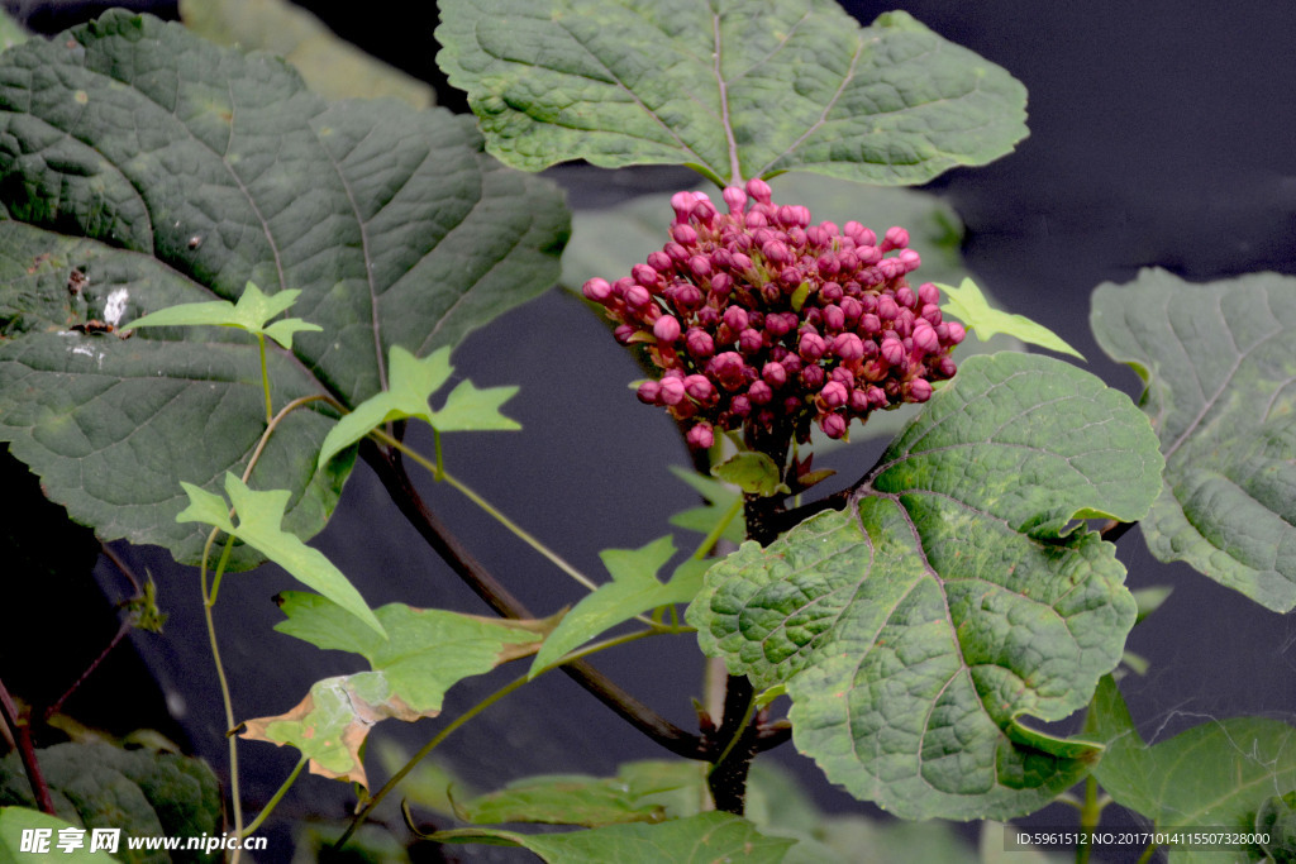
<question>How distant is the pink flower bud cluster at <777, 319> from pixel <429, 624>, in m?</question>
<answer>0.122 m</answer>
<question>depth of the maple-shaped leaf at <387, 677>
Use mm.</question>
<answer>297 mm</answer>
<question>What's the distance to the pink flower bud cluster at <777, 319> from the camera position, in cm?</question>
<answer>26.8 cm</answer>
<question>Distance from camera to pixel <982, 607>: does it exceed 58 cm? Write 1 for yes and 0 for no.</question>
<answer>0</answer>
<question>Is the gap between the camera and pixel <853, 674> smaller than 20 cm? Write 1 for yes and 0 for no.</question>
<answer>0</answer>
